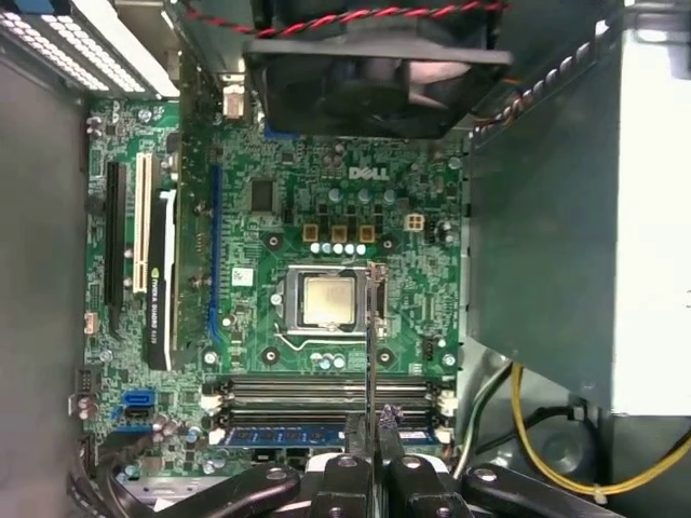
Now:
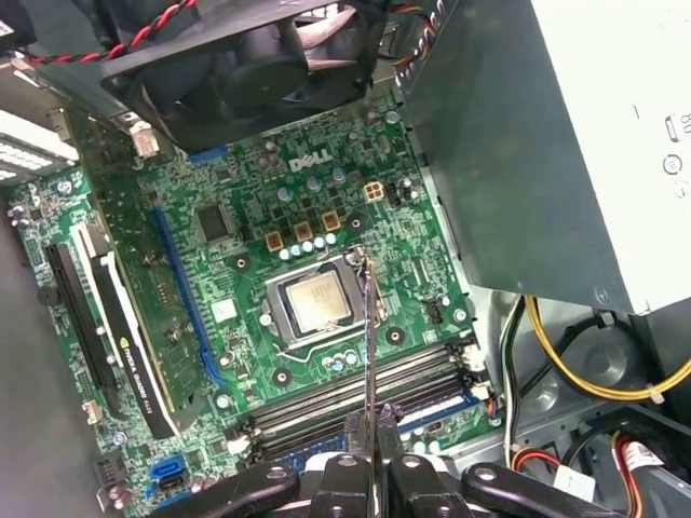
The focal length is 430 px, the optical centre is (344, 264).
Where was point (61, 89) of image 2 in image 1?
[189, 36]
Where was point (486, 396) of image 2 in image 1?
[447, 441]
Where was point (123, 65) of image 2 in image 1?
[268, 47]
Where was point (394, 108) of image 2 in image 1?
[459, 156]
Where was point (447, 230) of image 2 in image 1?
[465, 280]
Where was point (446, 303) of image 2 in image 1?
[441, 345]
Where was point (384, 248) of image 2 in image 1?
[404, 276]
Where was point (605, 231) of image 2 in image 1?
[612, 333]
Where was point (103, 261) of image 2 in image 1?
[163, 195]
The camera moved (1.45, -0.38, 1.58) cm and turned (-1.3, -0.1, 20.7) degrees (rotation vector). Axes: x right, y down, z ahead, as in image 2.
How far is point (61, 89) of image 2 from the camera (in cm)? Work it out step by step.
Same point in image 1: (189, 36)
Lens distortion: small
Corrected for the turn = (189, 36) rotated by (1.3, 0.1, -20.7) degrees = (115, 94)
Shift in x = 115 - 61 = 54 px
Pixels from centre = 115 - 344 = -229 px
Depth = (focal length × move right - pixels from centre × move ahead) / shift = (430 × 1.45 - (-229) × 1.58) / 54 = (623.5 - (-361.82)) / 54 = 985.32 / 54 = 18.2 cm
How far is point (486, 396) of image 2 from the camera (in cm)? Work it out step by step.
Same point in image 1: (447, 441)
Lens distortion: small
Corrected for the turn = (447, 441) rotated by (1.3, 0.1, -20.7) degrees = (501, 383)
Shift in x = 501 - 486 = 15 px
Pixels from centre = 501 - 344 = 157 px
Depth = (focal length × move right - pixels from centre × move ahead) / shift = (430 × 1.45 - 157 × 1.58) / 15 = (623.5 - 248.06) / 15 = 375.44 / 15 = 25.0 cm
